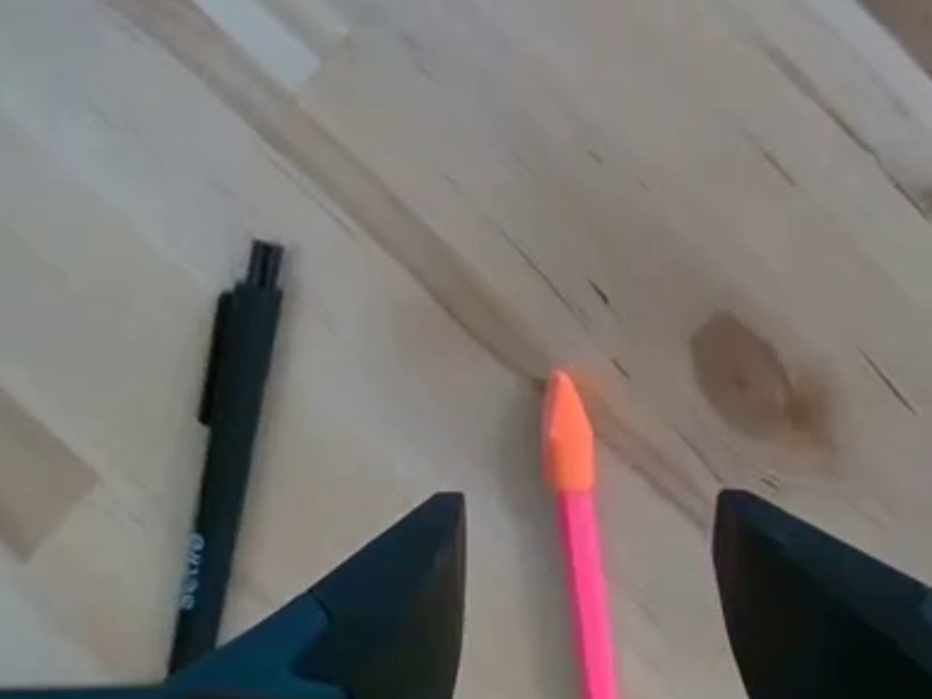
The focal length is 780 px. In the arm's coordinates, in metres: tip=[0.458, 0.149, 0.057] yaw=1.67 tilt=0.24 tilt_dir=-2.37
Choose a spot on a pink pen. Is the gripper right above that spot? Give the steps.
Pink pen: at (567, 425)
Spot straight below the gripper: (616, 430)
Offset right in the image ≈ -0.010 m
Offset up in the image ≈ 0.002 m
Image right, in the arm's axes = (cos(yaw), sin(yaw)) = (cos(1.67), sin(1.67)) = (-0.099, 0.995)
Image up, in the arm's axes = (-sin(yaw), cos(yaw)) = (-0.995, -0.099)
Move = offset right * image right + offset up * image up = -0.010 * (-0.099, 0.995) + 0.002 * (-0.995, -0.099) = (-0.001, -0.010) m
New position = tip + move = (0.458, 0.149) + (-0.001, -0.010) = (0.457, 0.139) m
Length of the move = sqrt((-0.001)^2 + (-0.010)^2) = 0.010 m
Lined up (within 0.02 m)? 0.010 < 0.02, so yes
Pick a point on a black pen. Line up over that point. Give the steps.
Black pen: at (246, 304)
Spot straight below the gripper: (616, 430)
Offset right in the image ≈ -0.078 m
Offset up in the image ≈ 0.026 m
Image right, in the arm's axes = (cos(yaw), sin(yaw)) = (cos(1.67), sin(1.67)) = (-0.099, 0.995)
Image up, in the arm's axes = (-sin(yaw), cos(yaw)) = (-0.995, -0.099)
Move = offset right * image right + offset up * image up = -0.078 * (-0.099, 0.995) + 0.026 * (-0.995, -0.099) = (-0.018, -0.080) m
New position = tip + move = (0.458, 0.149) + (-0.018, -0.080) = (0.440, 0.069) m
Length of the move = sqrt((-0.018)^2 + (-0.080)^2) = 0.082 m
Lined up before moving (within 0.02 m)? 0.082 >= 0.02, so no
